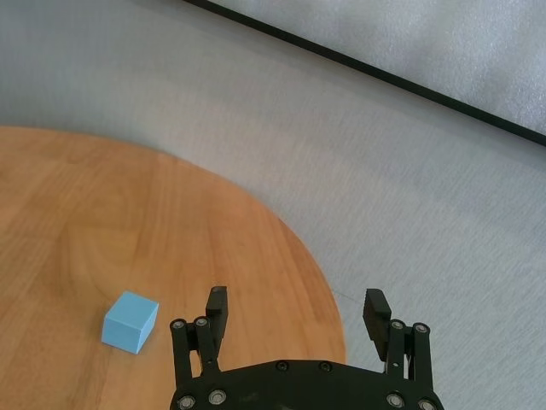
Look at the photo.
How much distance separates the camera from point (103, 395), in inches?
9.2 inches
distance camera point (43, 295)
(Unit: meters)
0.280 meters
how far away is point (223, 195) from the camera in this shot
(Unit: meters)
0.533 meters
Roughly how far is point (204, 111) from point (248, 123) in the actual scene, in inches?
3.1 inches
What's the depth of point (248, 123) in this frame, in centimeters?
53.8 centimeters
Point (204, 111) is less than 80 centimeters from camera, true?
yep
